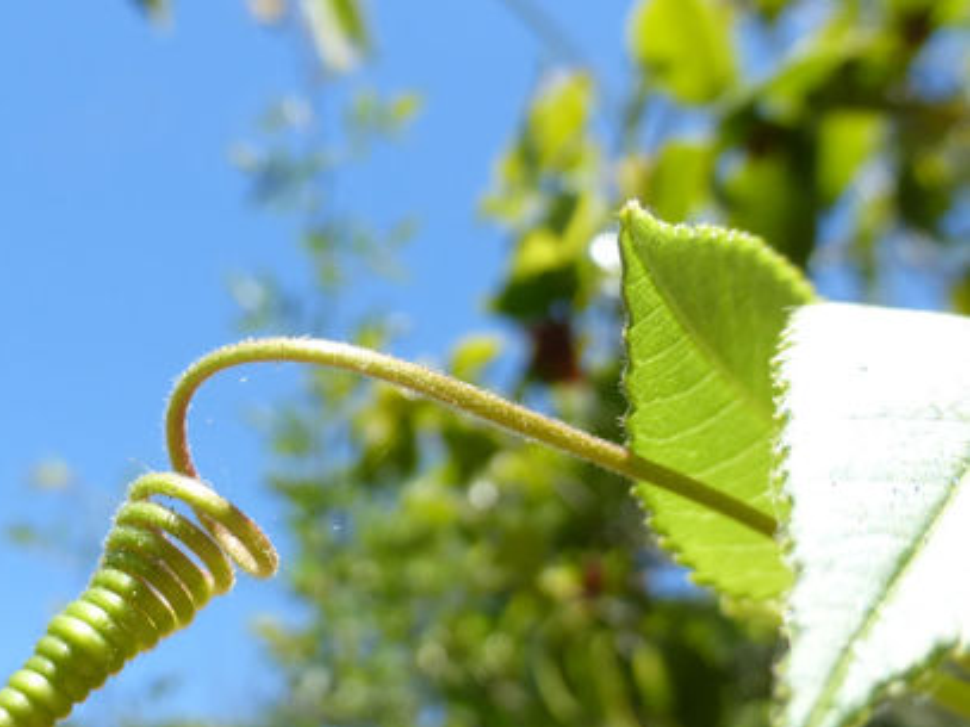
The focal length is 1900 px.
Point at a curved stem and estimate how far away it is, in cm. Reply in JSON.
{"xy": [454, 399], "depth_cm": 9.0}
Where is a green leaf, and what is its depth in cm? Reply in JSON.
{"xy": [706, 387], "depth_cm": 9.9}
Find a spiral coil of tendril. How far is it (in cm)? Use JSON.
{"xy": [115, 616], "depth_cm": 8.9}
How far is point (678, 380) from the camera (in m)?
0.098
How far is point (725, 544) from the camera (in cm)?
10.6
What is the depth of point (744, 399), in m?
0.100
